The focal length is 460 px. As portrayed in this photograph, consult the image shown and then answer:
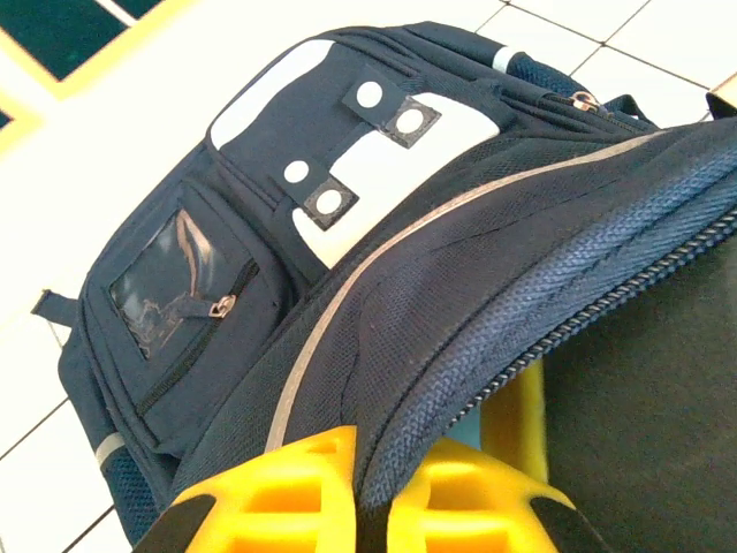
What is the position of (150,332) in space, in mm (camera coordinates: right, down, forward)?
(-127, 31, 266)

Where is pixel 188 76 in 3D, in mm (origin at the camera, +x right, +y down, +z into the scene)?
(-156, -178, 397)

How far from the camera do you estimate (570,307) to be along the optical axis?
67 millimetres

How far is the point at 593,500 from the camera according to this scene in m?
0.074

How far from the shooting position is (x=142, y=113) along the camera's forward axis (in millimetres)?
391

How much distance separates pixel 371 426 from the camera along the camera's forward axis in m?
0.071

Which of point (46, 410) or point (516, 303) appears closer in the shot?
point (516, 303)

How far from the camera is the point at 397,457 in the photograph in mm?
65

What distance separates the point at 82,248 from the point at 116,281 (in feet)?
0.566

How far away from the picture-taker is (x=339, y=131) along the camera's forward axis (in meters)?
0.260

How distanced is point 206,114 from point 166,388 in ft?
0.927

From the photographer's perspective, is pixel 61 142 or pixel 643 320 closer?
pixel 643 320

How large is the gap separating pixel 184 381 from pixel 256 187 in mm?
115

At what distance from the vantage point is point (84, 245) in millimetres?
424

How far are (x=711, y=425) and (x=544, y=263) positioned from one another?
0.105 ft

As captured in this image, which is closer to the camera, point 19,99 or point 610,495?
point 610,495

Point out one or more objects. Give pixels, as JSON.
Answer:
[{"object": "clear window pocket", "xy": [174, 289]}]

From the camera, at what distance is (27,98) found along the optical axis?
1.101 feet
